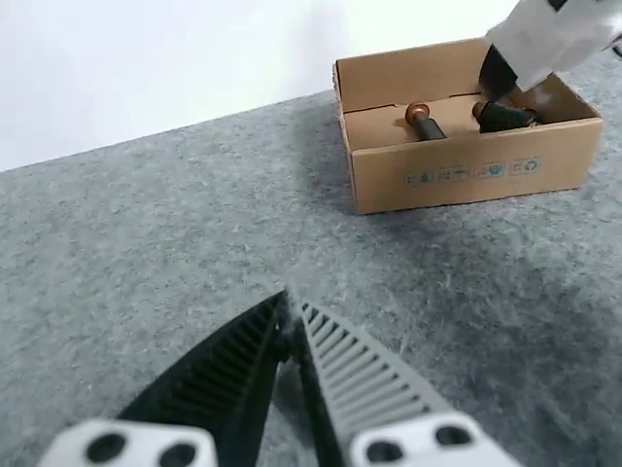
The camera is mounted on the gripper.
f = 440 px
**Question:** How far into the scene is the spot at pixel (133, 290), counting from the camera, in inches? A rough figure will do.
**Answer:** Approximately 11 inches.

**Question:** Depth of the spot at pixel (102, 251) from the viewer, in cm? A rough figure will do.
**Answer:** I'd say 31 centimeters.

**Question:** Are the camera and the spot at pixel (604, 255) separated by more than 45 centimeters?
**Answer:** Nope

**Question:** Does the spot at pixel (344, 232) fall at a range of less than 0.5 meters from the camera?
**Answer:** Yep

